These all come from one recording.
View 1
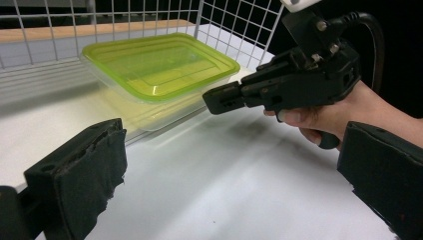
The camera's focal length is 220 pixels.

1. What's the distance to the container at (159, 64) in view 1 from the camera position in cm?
27.1 cm
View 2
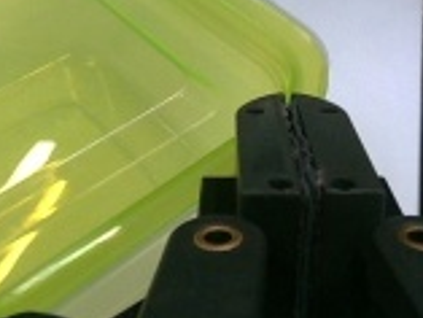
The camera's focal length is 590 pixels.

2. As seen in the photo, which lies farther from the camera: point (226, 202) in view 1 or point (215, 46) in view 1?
point (215, 46) in view 1
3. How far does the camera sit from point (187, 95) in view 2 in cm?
19.0 cm
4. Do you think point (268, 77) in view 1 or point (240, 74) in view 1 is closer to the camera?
point (268, 77) in view 1
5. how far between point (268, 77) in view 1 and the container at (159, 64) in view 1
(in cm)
13.7 cm
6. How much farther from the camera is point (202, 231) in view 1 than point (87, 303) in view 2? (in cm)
2.8 cm
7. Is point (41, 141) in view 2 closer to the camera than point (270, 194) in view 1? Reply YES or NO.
YES
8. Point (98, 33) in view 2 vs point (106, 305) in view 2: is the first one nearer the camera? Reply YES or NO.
NO
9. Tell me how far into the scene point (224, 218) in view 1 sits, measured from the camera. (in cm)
18.0 cm
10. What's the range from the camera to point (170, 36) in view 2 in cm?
20.5 cm
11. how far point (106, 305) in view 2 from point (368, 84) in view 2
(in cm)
10.8 cm
